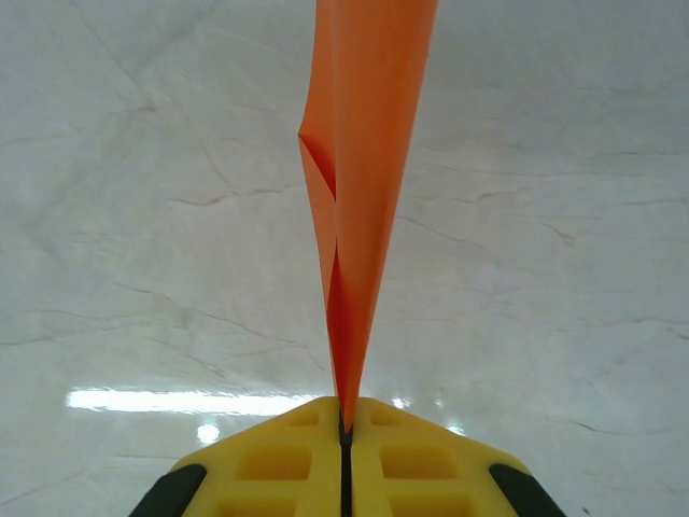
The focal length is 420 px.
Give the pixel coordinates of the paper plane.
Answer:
(366, 129)

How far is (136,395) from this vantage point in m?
0.228

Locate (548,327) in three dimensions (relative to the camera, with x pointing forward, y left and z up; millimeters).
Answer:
(233, -116, -38)

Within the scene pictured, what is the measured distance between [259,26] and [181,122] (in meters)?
0.060

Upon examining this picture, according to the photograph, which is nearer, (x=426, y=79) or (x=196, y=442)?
(x=426, y=79)

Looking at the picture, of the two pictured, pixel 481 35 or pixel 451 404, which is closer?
pixel 481 35

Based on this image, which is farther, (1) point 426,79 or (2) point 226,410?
(2) point 226,410

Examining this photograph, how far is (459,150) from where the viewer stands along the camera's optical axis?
217 millimetres

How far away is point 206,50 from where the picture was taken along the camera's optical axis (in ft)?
0.671

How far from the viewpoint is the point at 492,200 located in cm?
22.1

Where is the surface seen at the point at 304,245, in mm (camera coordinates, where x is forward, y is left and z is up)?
(220, 18, 8)

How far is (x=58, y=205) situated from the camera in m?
0.212

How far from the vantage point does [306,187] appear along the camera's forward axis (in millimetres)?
216

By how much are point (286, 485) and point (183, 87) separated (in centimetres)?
20.1

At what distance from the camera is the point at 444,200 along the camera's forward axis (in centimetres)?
22.0

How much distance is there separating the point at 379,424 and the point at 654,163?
9.11 inches

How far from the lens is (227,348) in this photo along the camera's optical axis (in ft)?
0.743

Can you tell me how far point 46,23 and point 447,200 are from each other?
8.38 inches
